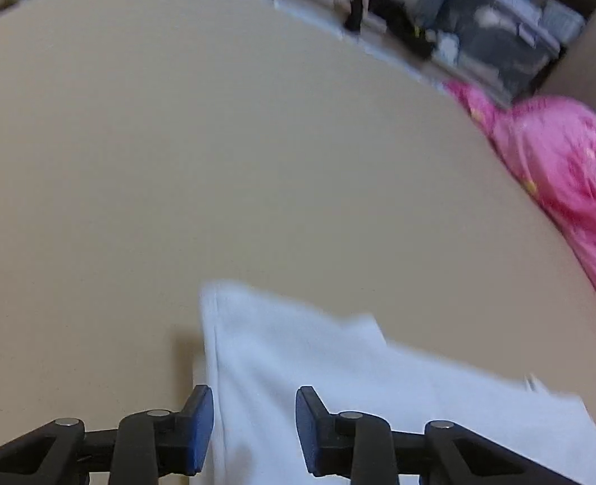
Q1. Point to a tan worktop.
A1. column 44, row 188

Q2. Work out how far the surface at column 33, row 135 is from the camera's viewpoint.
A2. 0.327m

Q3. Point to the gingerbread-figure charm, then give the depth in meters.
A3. This photo doesn't show any gingerbread-figure charm.

